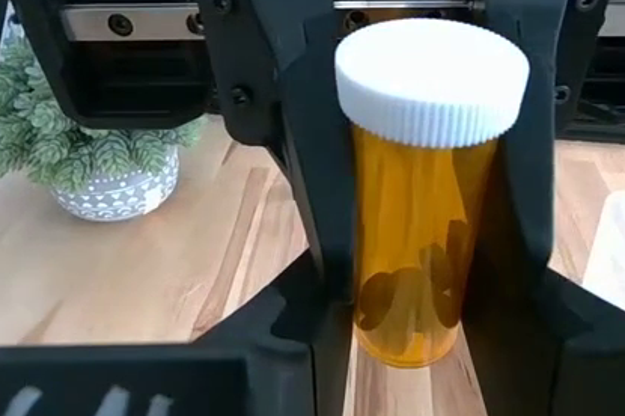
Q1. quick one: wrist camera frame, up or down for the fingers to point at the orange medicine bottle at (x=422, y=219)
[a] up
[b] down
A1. [a]

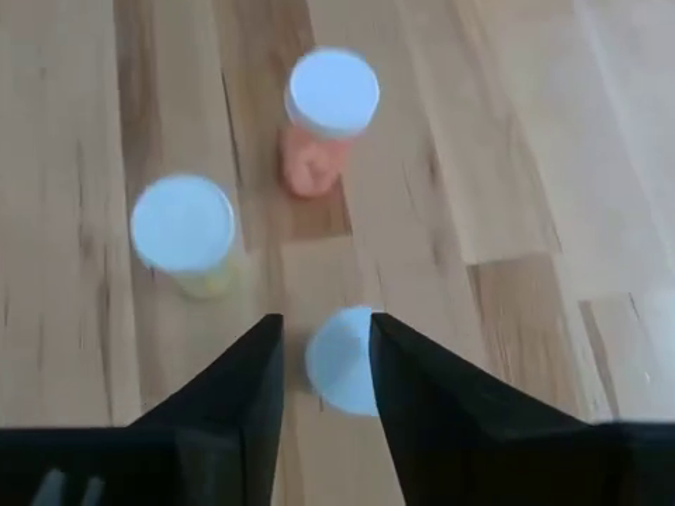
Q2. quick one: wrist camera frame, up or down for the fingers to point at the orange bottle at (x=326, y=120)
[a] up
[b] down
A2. [a]

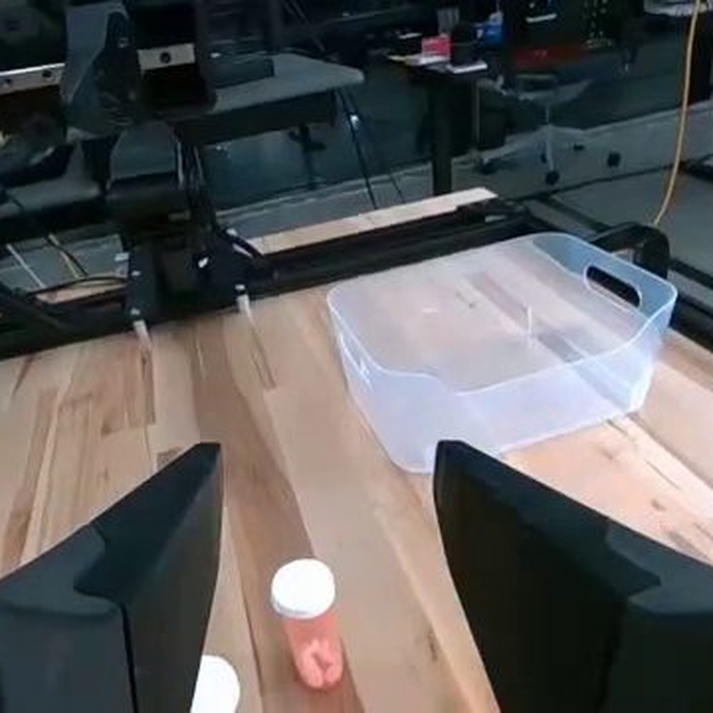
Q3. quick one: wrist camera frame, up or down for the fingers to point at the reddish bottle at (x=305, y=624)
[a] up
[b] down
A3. [b]

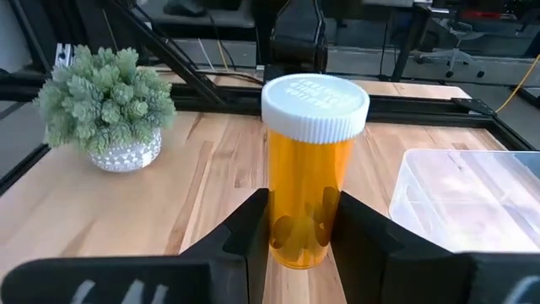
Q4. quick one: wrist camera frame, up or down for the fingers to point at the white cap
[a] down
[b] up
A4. [b]

